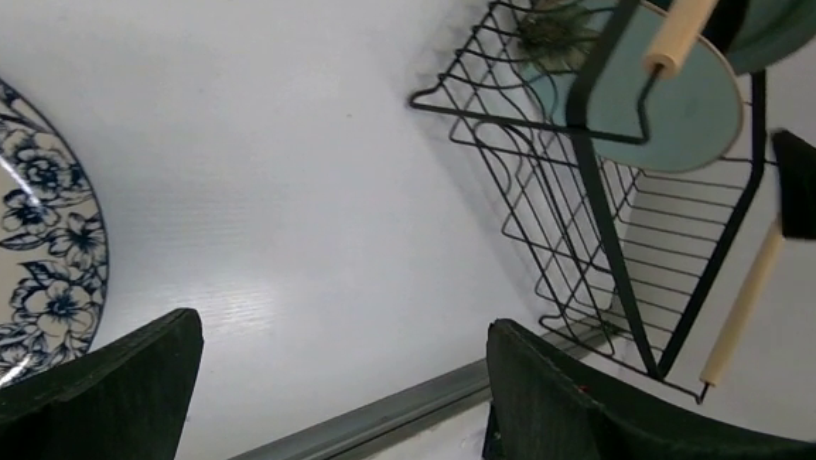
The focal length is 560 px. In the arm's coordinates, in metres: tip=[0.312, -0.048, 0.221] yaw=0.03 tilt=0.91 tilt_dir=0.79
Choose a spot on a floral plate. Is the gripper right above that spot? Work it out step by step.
Floral plate: pixel (10, 261)
Where the gripper would land: (101, 210)
Error right in the image ≈ -0.041 m
Error up in the image ≈ -0.022 m
Image right, in the arm's axes = (cos(yaw), sin(yaw)) = (cos(0.03), sin(0.03)) = (1.000, 0.030)
Image up, in the arm's axes = (-sin(yaw), cos(yaw)) = (-0.030, 1.000)
Move = error right × image right + error up × image up = -0.041 × (1.000, 0.030) + (-0.022) × (-0.030, 1.000) = (-0.040, -0.023) m
Goal = tip + move = (0.312, -0.048) + (-0.040, -0.023) = (0.272, -0.071) m
Distance to move = √((-0.040)² + (-0.023)²) = 0.046 m
Lined up (within 0.02 m)? 0.046 ≥ 0.02, so no
